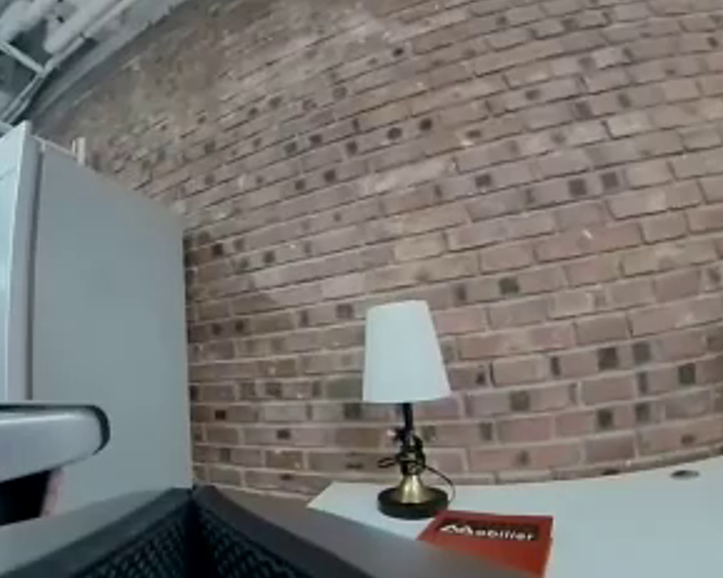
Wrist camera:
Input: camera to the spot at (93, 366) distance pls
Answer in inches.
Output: Somewhere near 23.6 in.
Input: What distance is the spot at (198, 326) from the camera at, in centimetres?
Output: Maybe 101.7 cm.
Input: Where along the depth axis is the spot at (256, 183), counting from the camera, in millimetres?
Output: 1044 mm.
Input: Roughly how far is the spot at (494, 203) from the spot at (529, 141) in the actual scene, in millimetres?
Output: About 169 mm apart.
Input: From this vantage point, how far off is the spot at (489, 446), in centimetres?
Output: 80.6 cm, roughly.
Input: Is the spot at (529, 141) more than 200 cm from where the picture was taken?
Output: No
